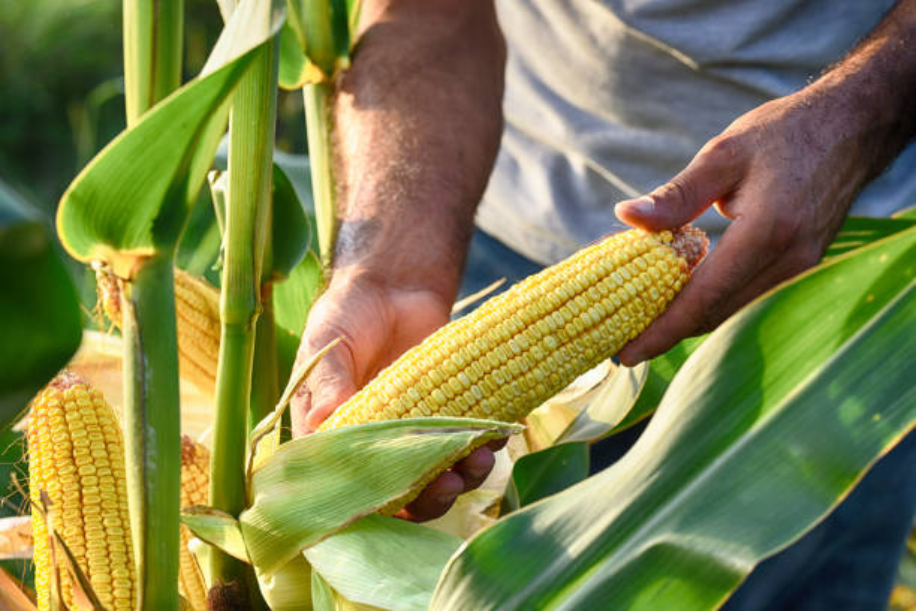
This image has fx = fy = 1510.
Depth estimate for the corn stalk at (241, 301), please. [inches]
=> 27.8
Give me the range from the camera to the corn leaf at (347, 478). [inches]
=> 27.1
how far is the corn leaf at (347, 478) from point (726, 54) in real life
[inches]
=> 18.5
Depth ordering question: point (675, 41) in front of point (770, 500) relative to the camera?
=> no
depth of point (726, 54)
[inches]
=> 39.9
